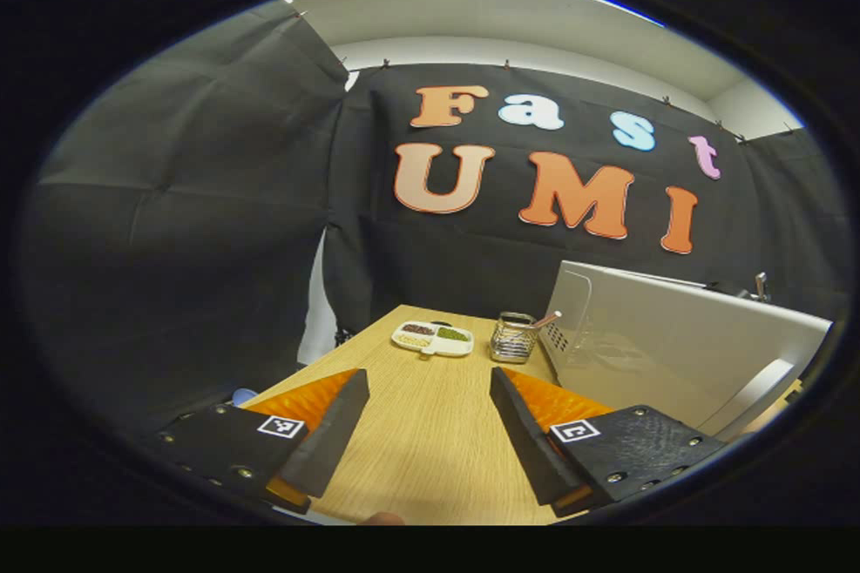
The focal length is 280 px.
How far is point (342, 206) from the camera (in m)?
0.99
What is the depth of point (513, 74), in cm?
83.2
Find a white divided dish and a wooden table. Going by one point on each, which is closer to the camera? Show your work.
White divided dish: pixel (433, 338), depth ≈ 53.4 cm
Wooden table: pixel (426, 443), depth ≈ 23.4 cm
Comparison: 23.4 < 53.4
Closer: wooden table
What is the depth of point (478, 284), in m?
0.88
